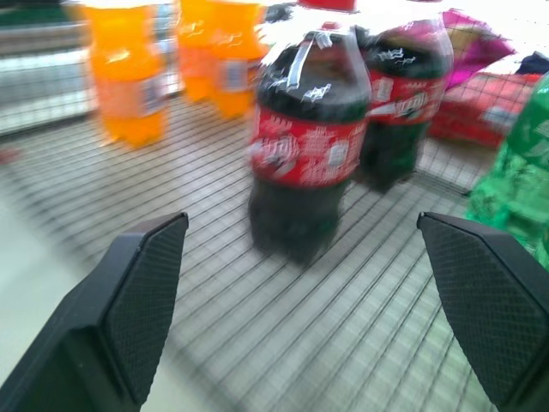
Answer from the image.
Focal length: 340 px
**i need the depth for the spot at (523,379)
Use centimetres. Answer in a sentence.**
The spot at (523,379) is at a depth of 6.1 cm.

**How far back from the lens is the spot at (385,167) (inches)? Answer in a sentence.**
The range from the camera to the spot at (385,167) is 10.8 in.

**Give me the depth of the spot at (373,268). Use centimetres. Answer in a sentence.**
Relative to the camera, the spot at (373,268) sits at a depth of 22.1 cm.

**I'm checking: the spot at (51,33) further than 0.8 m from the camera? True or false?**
false

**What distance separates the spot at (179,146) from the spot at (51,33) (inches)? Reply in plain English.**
Straight-line distance, the spot at (179,146) to the spot at (51,33): 8.4 in.

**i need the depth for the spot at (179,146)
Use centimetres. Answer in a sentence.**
The distance between the lens and the spot at (179,146) is 32.7 cm.

